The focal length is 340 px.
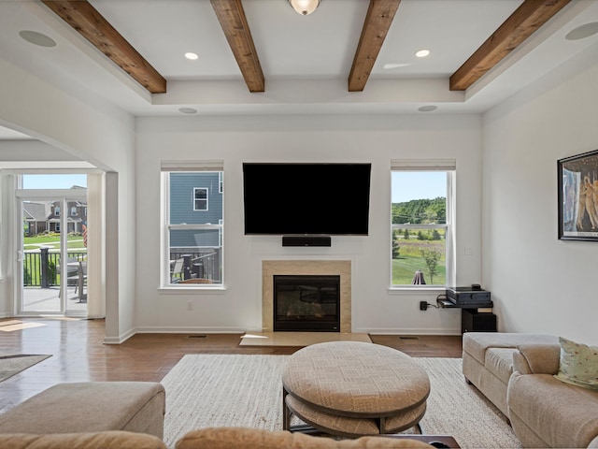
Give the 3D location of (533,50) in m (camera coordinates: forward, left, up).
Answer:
(2.73, -1.91, 1.41)

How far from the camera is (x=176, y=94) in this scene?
3855 millimetres

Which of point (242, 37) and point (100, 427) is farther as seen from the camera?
point (242, 37)

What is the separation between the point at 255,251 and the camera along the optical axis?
4.33 metres

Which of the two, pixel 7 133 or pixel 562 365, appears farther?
pixel 7 133

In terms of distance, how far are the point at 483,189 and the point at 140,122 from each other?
4.46 m

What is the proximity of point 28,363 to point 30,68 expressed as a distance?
280cm

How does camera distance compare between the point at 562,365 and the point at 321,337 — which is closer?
the point at 562,365

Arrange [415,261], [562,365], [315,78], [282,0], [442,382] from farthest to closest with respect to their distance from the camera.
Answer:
1. [415,261]
2. [315,78]
3. [442,382]
4. [282,0]
5. [562,365]

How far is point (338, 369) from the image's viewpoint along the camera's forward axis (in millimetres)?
2078

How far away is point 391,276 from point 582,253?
1983mm

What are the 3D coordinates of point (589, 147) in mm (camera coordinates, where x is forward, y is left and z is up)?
(2672, -2313, 614)

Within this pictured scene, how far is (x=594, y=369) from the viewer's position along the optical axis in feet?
6.23

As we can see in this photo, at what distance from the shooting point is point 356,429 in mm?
1732

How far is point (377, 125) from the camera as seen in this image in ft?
13.9

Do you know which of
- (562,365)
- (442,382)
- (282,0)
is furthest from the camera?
(442,382)

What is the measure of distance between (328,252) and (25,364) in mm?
3426

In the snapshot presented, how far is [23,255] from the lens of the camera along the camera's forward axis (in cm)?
546

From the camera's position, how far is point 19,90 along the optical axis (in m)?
2.60

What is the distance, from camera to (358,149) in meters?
4.26

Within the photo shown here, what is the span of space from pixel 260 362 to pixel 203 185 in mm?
2364

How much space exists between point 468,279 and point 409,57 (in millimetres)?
2745

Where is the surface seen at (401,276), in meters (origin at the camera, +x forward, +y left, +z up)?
(4.40, -1.34, -0.68)
